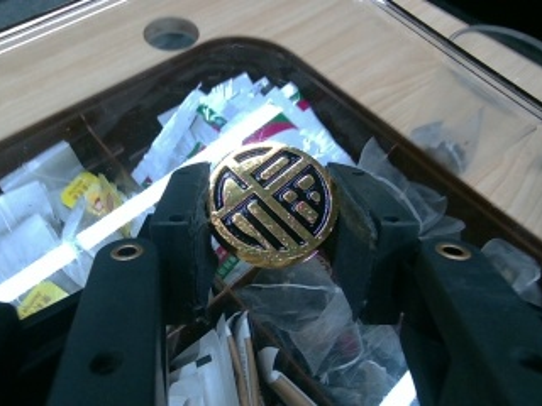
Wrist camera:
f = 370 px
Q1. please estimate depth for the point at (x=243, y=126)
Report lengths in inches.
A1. The photo places the point at (x=243, y=126) at a depth of 8.4 inches.

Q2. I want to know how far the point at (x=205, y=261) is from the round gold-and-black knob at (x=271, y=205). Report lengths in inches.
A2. Measured in 3D, the distance from the point at (x=205, y=261) to the round gold-and-black knob at (x=271, y=205) is 0.9 inches.

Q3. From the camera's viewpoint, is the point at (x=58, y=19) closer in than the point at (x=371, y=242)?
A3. Nope.

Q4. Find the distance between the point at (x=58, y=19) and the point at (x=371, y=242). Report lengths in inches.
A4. The direct distance between the point at (x=58, y=19) and the point at (x=371, y=242) works out to 14.1 inches.

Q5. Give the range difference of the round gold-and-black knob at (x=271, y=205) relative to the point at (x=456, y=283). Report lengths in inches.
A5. The difference in camera distance, the round gold-and-black knob at (x=271, y=205) minus the point at (x=456, y=283), is 1.2 inches.

